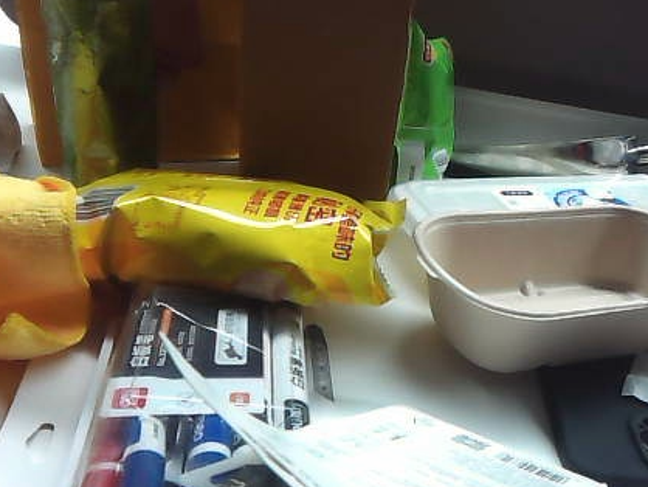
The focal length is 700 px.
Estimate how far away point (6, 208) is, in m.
0.307
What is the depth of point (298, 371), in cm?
31.6
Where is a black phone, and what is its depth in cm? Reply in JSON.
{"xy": [637, 436], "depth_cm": 34.3}
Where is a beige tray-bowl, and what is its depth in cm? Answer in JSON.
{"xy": [575, 279], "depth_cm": 46.4}
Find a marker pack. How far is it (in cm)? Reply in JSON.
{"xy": [155, 473], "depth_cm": 25.2}
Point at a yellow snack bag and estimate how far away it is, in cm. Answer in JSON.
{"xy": [242, 239], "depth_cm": 33.3}
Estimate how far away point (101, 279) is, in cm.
35.5
